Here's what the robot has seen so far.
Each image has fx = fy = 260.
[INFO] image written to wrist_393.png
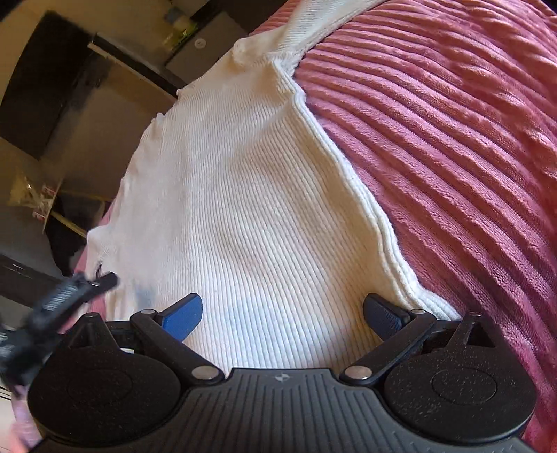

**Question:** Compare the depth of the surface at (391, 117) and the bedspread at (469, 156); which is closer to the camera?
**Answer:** bedspread at (469, 156)

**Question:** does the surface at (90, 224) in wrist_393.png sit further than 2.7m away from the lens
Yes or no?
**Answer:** No.

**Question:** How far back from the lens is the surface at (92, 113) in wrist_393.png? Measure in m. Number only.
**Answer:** 1.273

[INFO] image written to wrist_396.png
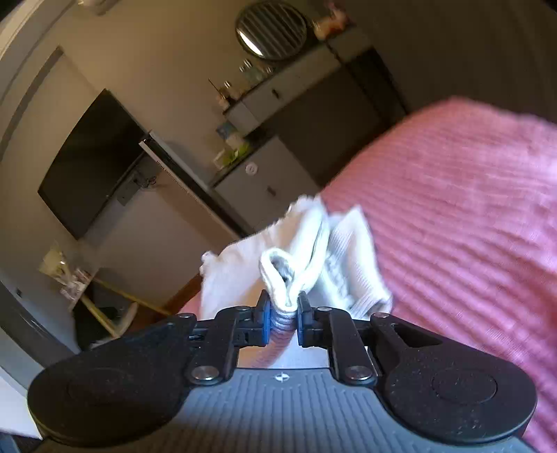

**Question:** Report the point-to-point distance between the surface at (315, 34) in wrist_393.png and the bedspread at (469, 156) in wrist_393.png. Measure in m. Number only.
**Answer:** 0.208

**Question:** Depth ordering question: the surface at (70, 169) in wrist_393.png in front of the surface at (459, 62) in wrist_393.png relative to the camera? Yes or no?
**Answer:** No.

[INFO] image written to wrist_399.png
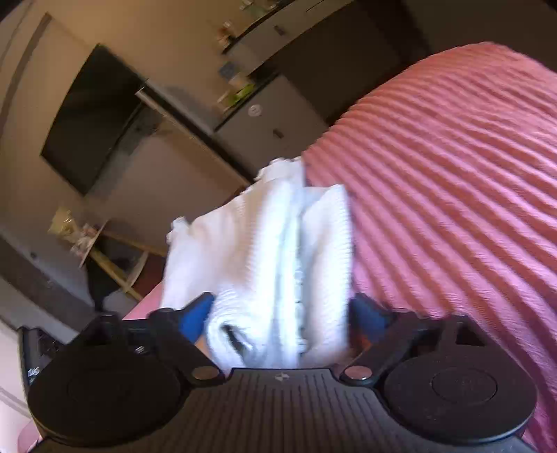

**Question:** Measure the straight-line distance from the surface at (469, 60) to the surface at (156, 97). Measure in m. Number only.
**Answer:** 1.363

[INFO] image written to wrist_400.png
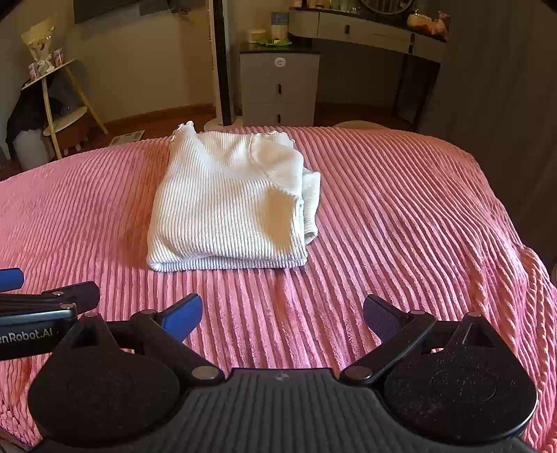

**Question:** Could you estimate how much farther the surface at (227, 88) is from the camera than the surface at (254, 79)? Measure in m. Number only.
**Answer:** 0.181

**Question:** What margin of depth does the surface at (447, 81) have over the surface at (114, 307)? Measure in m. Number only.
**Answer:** 0.810

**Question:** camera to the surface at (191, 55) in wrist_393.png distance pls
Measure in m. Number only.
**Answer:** 0.960

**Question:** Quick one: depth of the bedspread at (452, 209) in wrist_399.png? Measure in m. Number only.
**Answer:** 0.118

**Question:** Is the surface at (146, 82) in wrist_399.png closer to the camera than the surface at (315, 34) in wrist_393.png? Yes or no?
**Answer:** No.

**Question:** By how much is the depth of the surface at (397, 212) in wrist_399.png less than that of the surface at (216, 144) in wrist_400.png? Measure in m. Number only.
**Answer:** 0.256

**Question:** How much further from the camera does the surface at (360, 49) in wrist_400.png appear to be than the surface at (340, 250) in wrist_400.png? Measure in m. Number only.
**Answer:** 1.023

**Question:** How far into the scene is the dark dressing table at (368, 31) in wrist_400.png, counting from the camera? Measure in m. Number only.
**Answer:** 0.946

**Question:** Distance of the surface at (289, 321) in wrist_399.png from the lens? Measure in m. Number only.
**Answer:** 0.116

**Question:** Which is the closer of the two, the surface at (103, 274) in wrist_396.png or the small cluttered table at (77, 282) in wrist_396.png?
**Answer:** small cluttered table at (77, 282) in wrist_396.png

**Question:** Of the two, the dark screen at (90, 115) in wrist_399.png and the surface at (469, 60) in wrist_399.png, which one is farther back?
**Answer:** dark screen at (90, 115) in wrist_399.png

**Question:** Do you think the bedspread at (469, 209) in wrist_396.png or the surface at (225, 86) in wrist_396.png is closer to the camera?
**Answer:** bedspread at (469, 209) in wrist_396.png

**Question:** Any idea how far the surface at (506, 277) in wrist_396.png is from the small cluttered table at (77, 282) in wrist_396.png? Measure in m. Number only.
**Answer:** 2.087

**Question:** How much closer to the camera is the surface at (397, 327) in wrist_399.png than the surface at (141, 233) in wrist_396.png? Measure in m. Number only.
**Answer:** 1.613

